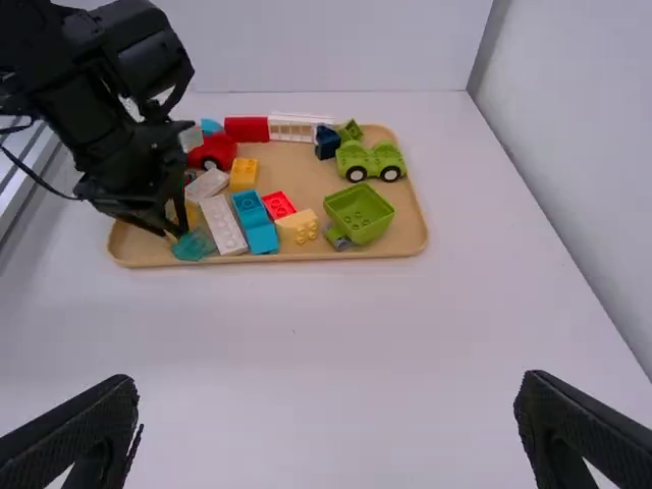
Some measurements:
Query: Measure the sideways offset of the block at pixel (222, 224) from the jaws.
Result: left 12.7 centimeters
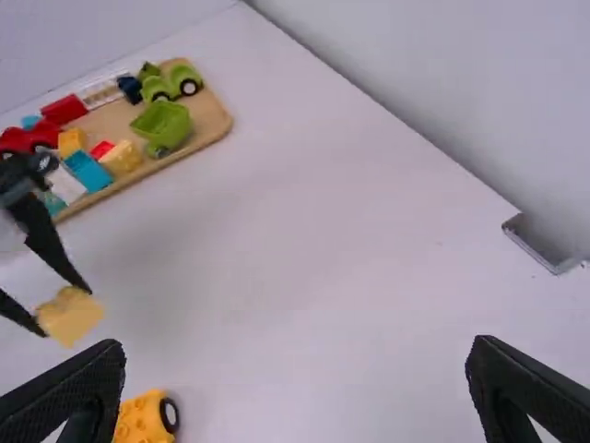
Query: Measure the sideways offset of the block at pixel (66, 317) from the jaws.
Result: left 15.4 centimeters
